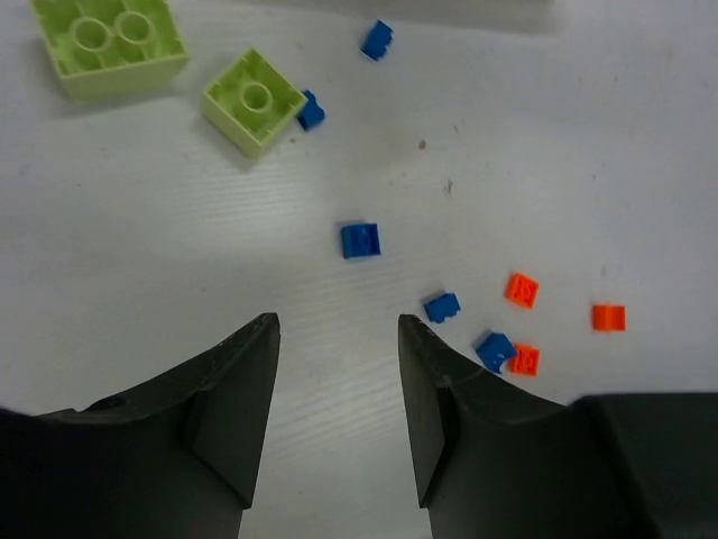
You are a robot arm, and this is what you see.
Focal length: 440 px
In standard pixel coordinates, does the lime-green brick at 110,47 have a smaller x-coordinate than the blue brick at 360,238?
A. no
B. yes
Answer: B
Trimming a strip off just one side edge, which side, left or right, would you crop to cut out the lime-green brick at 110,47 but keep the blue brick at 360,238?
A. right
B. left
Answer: B
